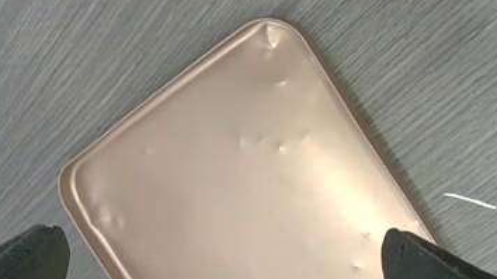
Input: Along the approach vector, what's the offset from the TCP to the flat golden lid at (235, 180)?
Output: 109 mm in the pointing direction.
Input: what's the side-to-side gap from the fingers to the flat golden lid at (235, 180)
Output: From here, 4 mm to the right.
